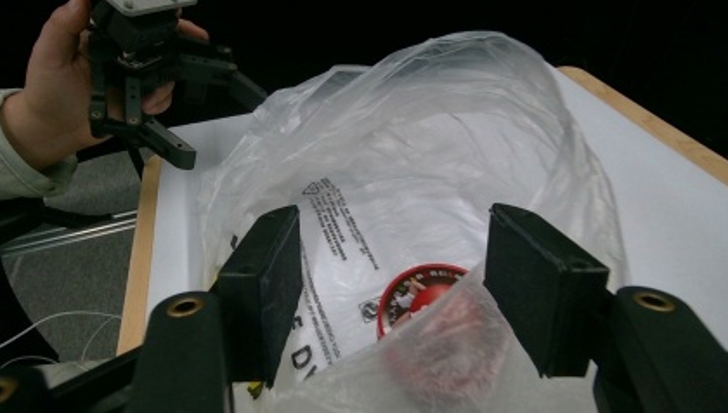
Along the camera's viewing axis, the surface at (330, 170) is 14.4in out.
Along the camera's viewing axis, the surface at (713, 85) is 48.2in out.
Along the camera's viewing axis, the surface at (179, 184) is 14.6in out.
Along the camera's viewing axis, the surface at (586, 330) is 2.8in out.
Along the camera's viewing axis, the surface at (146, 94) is 12.0in out.
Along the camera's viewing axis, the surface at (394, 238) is 12.4in out.
